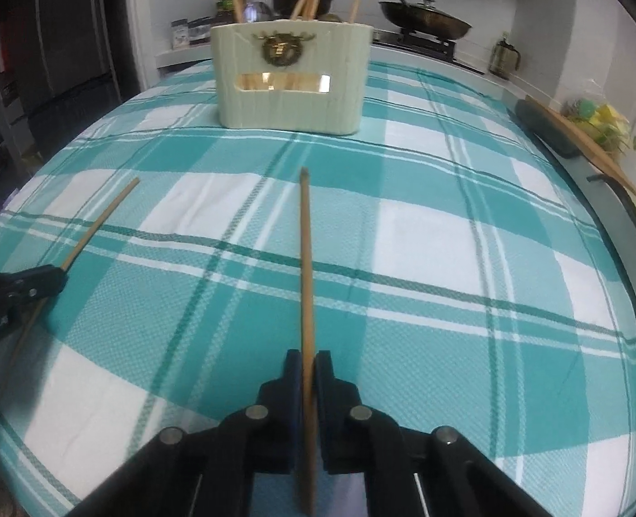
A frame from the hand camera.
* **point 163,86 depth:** 18.3 inches
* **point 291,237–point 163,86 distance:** 22.8 inches
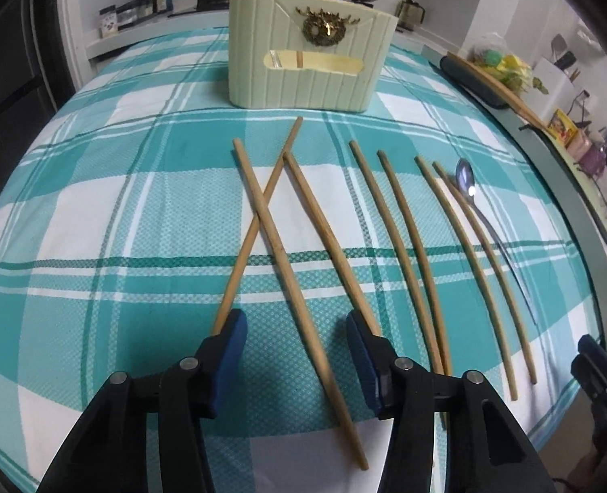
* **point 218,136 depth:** 7.6 inches
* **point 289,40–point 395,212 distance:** 6.9 inches
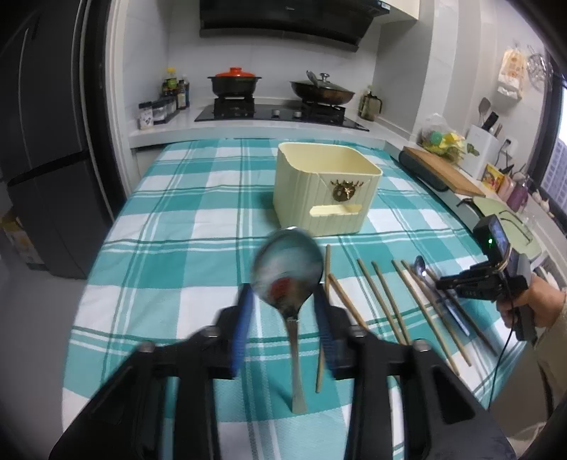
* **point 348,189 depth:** 12.5 inches
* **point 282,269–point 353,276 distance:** 9.1 inches
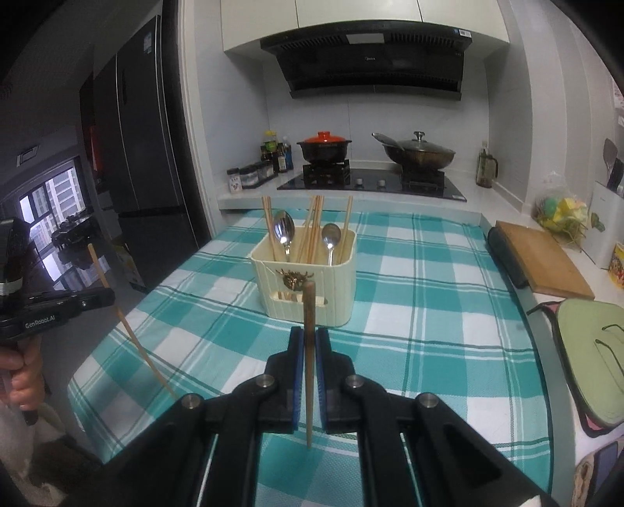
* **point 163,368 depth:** 13.3 inches
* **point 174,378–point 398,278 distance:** 18.7 inches
